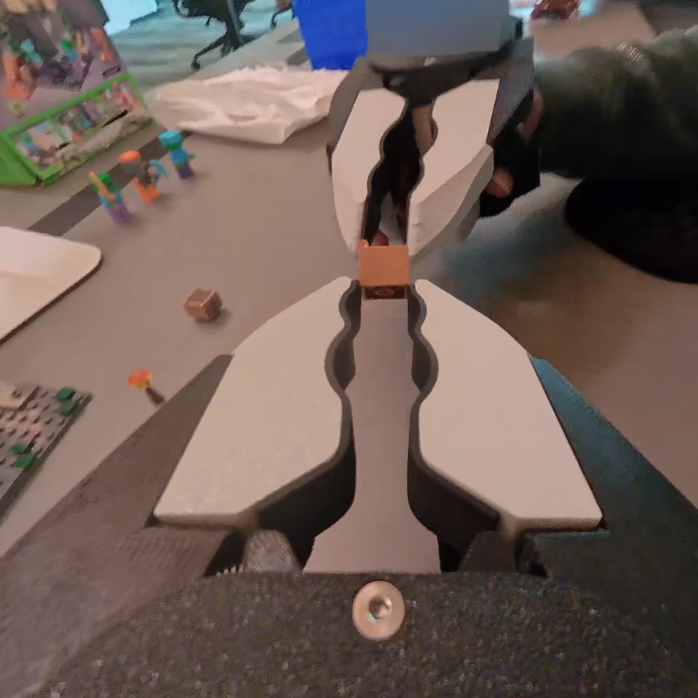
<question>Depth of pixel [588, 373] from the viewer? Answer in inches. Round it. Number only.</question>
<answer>8</answer>
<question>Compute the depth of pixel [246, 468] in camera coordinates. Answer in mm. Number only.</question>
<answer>73</answer>
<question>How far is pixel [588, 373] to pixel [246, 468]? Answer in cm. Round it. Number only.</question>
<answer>20</answer>
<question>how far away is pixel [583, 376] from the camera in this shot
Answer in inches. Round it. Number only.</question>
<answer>8</answer>
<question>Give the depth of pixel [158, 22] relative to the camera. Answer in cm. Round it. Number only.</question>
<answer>478</answer>
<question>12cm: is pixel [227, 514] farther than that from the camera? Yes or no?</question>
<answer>no</answer>
